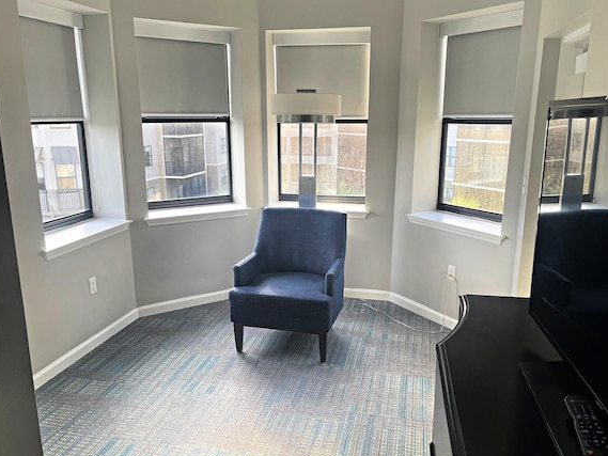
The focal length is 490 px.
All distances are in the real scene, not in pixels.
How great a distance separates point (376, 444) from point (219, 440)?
79 centimetres

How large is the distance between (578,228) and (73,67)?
333 centimetres

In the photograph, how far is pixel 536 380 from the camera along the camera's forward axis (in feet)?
4.28

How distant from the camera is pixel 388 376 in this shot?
3.03 m

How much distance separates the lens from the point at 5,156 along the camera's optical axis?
2.67m

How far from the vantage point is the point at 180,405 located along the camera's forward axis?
2.74 meters

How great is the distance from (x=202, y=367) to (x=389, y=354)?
4.09 ft

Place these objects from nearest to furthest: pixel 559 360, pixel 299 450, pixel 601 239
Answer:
pixel 601 239
pixel 559 360
pixel 299 450

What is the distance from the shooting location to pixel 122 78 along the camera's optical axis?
11.7 feet

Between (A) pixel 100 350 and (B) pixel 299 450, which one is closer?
(B) pixel 299 450

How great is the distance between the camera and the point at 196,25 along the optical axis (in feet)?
12.4

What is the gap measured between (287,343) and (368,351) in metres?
0.57

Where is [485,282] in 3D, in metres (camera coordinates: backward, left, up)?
(-3.45, -1.29, -0.39)

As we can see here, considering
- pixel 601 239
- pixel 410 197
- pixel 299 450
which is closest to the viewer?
pixel 601 239

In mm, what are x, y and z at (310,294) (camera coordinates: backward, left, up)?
(-3209, -43, -436)

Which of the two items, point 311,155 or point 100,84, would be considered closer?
point 100,84

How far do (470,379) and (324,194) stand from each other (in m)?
3.17

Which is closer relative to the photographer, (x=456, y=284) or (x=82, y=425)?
(x=82, y=425)

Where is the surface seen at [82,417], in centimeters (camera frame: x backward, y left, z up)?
(-263, 119, -102)

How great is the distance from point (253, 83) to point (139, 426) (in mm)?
2723

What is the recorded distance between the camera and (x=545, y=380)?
130 cm

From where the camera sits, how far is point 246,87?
4031mm

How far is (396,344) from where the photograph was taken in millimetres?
3449
